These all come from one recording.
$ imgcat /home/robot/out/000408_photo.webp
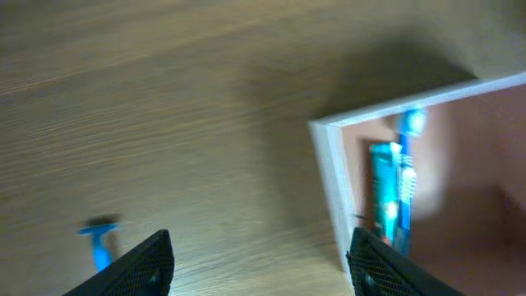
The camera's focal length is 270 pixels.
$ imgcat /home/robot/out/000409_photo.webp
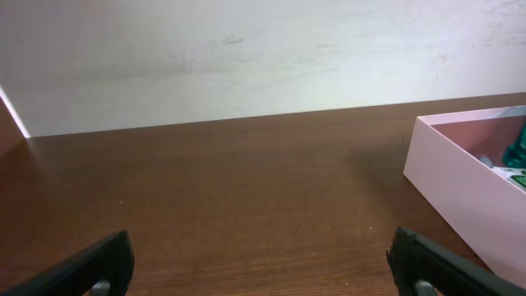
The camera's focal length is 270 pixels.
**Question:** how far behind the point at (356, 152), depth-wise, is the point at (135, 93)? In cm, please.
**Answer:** 14.8cm

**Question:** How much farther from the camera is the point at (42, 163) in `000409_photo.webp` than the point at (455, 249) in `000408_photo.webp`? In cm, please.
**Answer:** 20.9cm

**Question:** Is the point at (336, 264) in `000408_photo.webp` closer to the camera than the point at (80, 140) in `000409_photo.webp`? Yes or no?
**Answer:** yes

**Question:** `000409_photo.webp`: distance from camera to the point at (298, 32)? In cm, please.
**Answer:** 54.9cm

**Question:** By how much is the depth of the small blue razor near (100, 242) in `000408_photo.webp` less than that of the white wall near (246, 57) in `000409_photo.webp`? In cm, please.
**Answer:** 25.7cm

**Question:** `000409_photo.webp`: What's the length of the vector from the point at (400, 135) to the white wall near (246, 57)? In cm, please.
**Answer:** 34.7cm

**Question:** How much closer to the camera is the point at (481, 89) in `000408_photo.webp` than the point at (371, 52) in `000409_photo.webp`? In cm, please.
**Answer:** 28.0cm

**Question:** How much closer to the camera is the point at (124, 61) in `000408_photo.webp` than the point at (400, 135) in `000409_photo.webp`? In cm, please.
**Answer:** 19.7cm

